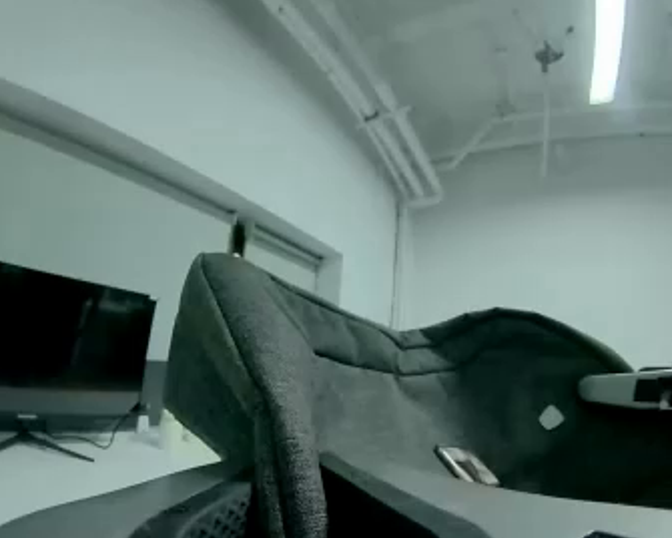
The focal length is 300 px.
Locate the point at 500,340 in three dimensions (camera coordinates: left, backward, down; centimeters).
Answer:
(-17.4, -30.1, 7.1)

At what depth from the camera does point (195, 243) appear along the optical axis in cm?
127.3

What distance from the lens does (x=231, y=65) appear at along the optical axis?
4.379 ft

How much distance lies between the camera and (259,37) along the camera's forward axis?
1534mm

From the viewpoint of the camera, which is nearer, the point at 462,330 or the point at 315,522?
the point at 315,522

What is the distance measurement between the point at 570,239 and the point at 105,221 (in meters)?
3.498

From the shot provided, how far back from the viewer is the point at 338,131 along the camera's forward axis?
2.209 meters

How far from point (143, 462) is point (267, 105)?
1.707 m

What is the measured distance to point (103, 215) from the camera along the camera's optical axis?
3.010ft

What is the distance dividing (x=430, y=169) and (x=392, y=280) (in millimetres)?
1068

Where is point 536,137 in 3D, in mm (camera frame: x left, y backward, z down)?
(-2044, -2795, -1353)

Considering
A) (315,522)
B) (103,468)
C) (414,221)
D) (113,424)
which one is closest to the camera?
(315,522)

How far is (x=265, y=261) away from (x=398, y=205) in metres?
1.907

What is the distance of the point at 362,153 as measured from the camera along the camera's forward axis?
255.1 cm

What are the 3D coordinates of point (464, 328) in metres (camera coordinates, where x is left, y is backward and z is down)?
(-0.136, -0.309, 0.060)

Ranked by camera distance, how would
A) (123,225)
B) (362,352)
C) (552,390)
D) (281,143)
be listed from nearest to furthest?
(362,352) < (552,390) < (123,225) < (281,143)

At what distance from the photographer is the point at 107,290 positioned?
0.641 m

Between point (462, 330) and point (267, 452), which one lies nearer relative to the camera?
point (267, 452)

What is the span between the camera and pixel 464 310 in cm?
287.3

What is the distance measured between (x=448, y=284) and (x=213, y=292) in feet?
10.239

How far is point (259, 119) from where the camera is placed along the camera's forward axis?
4.875 ft

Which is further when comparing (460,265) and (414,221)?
(414,221)

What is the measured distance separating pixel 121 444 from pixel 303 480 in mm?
955
